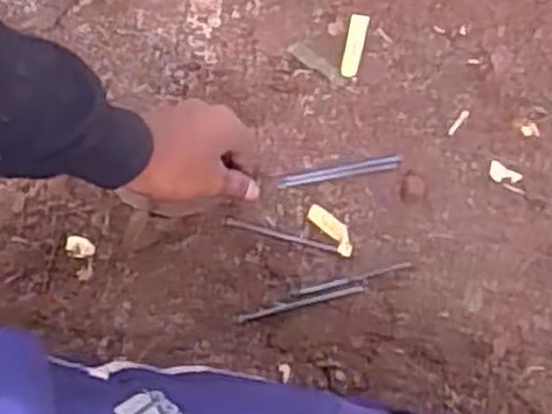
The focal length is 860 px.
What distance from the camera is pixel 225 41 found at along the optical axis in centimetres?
75.7

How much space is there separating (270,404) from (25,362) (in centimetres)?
12.5

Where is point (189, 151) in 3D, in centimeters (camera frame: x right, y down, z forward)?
(-6.0, -4.0, 61.2)

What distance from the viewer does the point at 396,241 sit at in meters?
0.69

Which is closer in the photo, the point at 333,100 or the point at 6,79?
the point at 6,79

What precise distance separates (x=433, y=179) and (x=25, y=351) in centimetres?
39.3

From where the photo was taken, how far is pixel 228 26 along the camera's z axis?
76.0 cm

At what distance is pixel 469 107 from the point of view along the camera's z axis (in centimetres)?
72.4

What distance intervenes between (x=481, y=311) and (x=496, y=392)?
0.06m

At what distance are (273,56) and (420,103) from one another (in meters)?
0.13

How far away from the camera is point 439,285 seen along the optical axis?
2.231ft

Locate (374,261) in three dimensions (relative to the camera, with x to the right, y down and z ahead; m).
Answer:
(0.078, 0.044, 0.686)

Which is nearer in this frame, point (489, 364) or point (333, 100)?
point (489, 364)

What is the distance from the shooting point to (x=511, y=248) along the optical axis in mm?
689

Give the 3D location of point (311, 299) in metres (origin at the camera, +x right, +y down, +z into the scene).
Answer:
(0.028, 0.072, 0.679)

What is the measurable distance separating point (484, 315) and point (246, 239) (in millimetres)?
198

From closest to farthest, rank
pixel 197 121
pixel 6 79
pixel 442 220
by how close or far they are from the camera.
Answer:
1. pixel 6 79
2. pixel 197 121
3. pixel 442 220

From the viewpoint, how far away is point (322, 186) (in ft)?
2.32

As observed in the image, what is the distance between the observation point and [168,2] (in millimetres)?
774

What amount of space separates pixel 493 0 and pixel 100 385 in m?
0.50

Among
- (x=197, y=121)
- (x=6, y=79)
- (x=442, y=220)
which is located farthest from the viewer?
(x=442, y=220)

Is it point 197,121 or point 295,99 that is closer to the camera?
point 197,121

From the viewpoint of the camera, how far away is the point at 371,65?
746 millimetres
